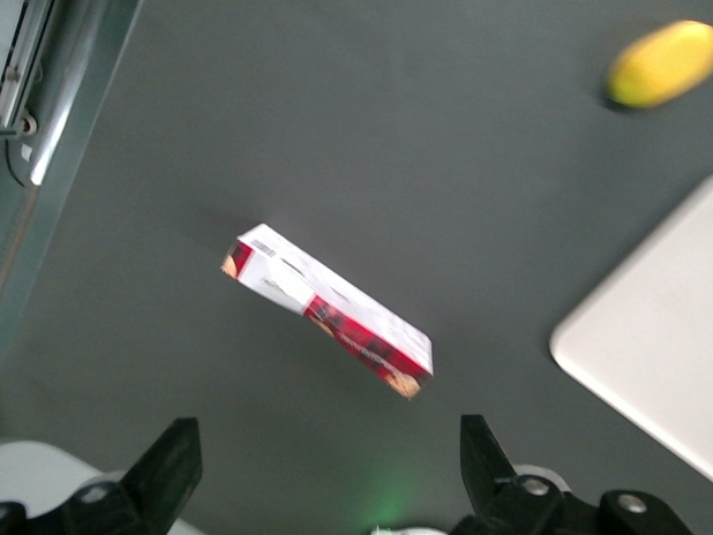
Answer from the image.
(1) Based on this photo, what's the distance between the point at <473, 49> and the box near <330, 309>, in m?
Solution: 0.289 m
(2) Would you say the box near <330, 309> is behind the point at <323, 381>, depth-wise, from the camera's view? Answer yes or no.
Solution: No
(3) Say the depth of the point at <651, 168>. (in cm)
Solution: 44.5 cm
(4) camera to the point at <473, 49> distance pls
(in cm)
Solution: 43.1 cm
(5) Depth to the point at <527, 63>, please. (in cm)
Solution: 43.0 cm
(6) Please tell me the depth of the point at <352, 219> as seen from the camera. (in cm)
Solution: 49.7 cm
